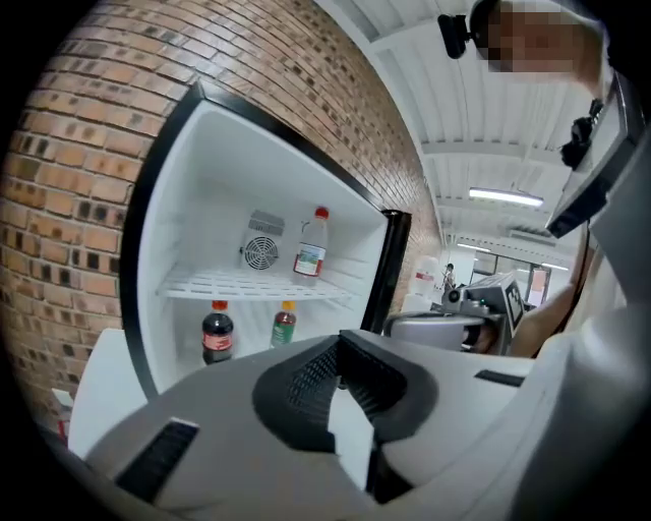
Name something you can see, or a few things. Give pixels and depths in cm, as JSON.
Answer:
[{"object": "red cap", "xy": [321, 213], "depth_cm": 34.0}, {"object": "orange cap", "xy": [289, 305], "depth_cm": 34.7}, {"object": "dark cola bottle", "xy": [216, 333], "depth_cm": 21.4}]

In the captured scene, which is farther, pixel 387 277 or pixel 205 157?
pixel 387 277

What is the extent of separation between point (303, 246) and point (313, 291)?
0.097 m

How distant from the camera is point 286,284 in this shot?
311mm

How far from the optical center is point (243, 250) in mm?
318

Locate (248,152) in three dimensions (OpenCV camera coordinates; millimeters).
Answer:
(-110, -131, 156)

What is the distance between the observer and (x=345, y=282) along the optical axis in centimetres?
38.9

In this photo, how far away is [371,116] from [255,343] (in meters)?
1.272

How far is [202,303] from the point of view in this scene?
26.8 cm

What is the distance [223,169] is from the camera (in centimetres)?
19.0

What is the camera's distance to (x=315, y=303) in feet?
1.443

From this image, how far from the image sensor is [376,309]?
0.341 m

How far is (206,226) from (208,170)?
0.388 ft

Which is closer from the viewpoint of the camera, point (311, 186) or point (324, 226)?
point (311, 186)

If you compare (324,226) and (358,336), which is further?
(324,226)

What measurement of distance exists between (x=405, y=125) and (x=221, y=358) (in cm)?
193.7

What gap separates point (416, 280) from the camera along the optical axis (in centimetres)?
154.1

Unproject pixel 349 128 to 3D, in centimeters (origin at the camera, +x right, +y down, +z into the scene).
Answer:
(6.8, -65.0, 65.1)
